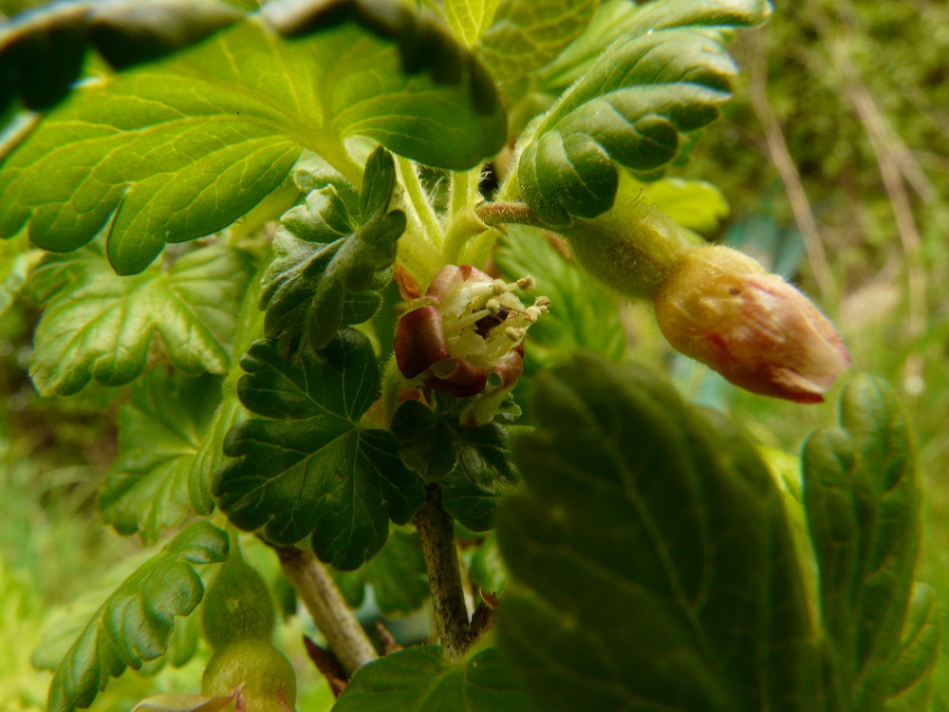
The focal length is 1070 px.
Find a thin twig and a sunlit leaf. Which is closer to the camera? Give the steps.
Thin twig: pixel (788, 169), depth ≈ 29.3 cm
Sunlit leaf: pixel (134, 316), depth ≈ 7.3 cm
Depths: 7.3 < 29.3
Answer: sunlit leaf
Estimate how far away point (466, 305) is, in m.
0.056
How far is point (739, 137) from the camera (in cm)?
35.3
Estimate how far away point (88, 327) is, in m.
0.071
